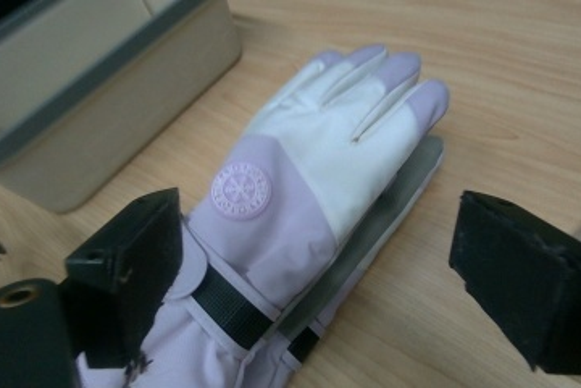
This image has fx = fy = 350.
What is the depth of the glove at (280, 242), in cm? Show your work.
True size: about 6.6 cm
Edges: (211, 191), (320, 272)
Apparent size = sqrt((320 - 211)^2 + (272 - 191)^2) = 136 px
Depth = focal length * true size / apparent size = 350 * 6.6 / 136 = 17.0 cm
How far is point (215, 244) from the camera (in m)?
0.166
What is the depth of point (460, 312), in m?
0.187
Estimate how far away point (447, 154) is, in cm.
24.3
